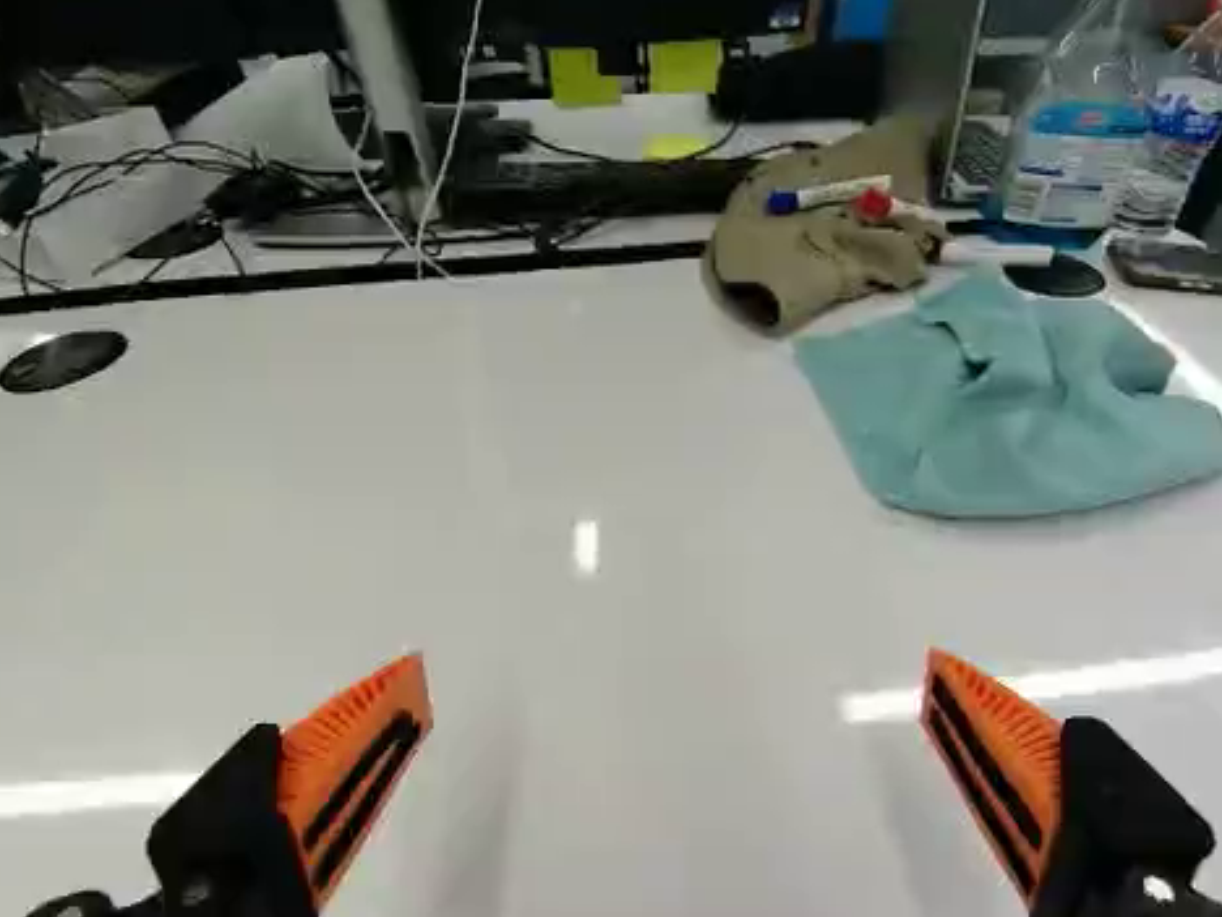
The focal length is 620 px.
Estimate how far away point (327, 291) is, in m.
0.565
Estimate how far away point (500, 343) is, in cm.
49.4
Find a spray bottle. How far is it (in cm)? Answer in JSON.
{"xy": [1079, 124], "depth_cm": 52.5}
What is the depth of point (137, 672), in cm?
28.5
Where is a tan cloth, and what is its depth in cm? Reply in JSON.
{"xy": [779, 273], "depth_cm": 51.3}
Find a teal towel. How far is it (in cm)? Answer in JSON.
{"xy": [988, 403], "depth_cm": 36.5}
